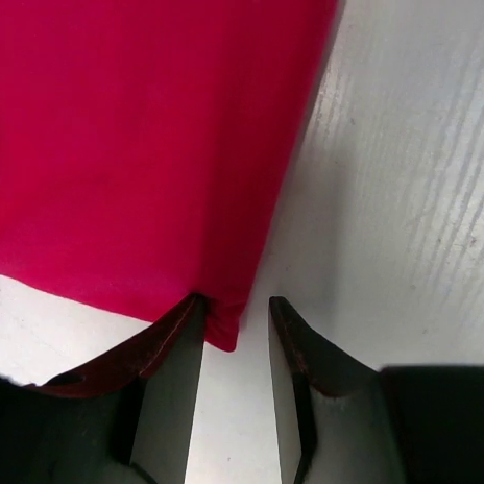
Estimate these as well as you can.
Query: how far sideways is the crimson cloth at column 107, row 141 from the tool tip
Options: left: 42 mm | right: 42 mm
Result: left: 42 mm
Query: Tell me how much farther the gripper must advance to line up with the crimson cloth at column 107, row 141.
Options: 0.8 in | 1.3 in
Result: 1.3 in
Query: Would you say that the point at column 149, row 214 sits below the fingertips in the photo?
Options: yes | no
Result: no
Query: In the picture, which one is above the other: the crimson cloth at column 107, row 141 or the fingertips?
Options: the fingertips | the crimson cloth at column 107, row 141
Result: the crimson cloth at column 107, row 141
